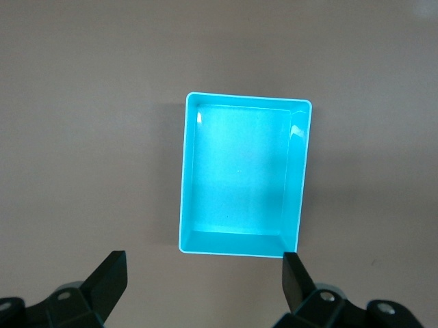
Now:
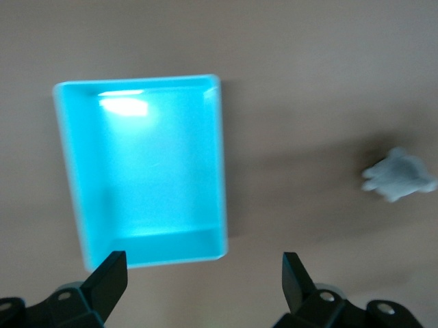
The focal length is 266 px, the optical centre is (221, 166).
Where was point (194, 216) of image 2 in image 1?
[263, 222]
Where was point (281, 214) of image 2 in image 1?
[341, 232]
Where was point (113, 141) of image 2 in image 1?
[207, 146]
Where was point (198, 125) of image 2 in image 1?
[279, 142]
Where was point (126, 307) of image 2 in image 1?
[189, 298]
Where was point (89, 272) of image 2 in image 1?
[163, 259]
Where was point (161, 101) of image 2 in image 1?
[252, 118]
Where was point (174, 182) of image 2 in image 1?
[252, 189]
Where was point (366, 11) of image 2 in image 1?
[437, 63]
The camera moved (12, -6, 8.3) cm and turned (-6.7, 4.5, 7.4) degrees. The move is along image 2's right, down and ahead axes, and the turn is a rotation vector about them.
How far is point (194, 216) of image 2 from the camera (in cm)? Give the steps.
In image 1: (263, 222)
Lens distortion: small
With the camera's turn undone = (263, 222) rotated by (6.7, -4.5, -7.4) degrees = (246, 185)
Parallax in x = 246 - 194 = 52 px
Pixels from centre = 246 - 221 = 25 px
Depth = (focal length × move right - pixels from centre × move ahead) / parallax = (266 × 12 - 25 × 8.3) / 52 = (3192 - 207.5) / 52 = 2984.5 / 52 = 57.4 cm
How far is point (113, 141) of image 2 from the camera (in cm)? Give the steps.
In image 1: (207, 146)
Lens distortion: small
With the camera's turn undone = (207, 146) rotated by (6.7, -4.5, -7.4) degrees = (181, 117)
Parallax in x = 181 - 113 = 68 px
Pixels from centre = 181 - 221 = -40 px
Depth = (focal length × move right - pixels from centre × move ahead) / parallax = (266 × 12 - (-40) × 8.3) / 68 = (3192 - (-332)) / 68 = 3524 / 68 = 51.8 cm
